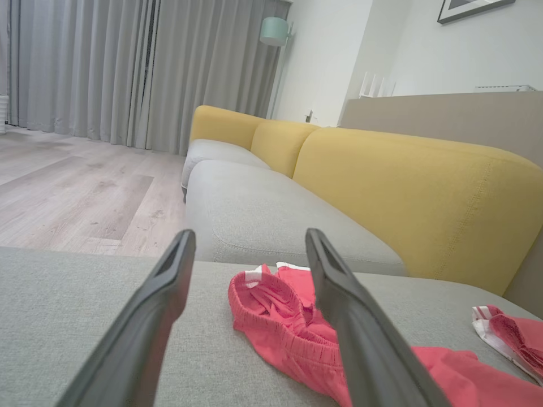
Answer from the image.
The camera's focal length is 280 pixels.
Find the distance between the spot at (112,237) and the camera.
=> Approx. 112.5 centimetres.
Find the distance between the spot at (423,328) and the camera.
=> Approx. 36.9 centimetres.
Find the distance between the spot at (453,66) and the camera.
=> Approx. 152.1 centimetres.
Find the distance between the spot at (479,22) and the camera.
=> Approx. 141.4 centimetres.
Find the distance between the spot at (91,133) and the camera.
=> Approx. 313.5 centimetres.
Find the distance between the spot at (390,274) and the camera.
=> Approx. 73.3 centimetres.
